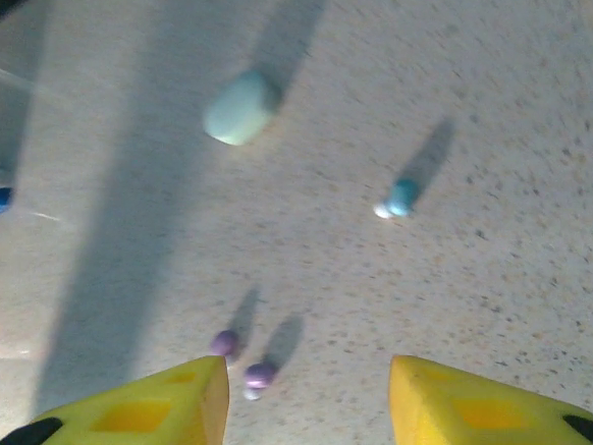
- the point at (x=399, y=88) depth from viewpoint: 10.1 in.
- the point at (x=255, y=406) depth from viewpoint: 10.8 in.
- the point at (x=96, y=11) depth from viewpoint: 19.0 in.
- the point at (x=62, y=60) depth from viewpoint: 19.9 in.
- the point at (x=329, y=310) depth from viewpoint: 10.1 in.
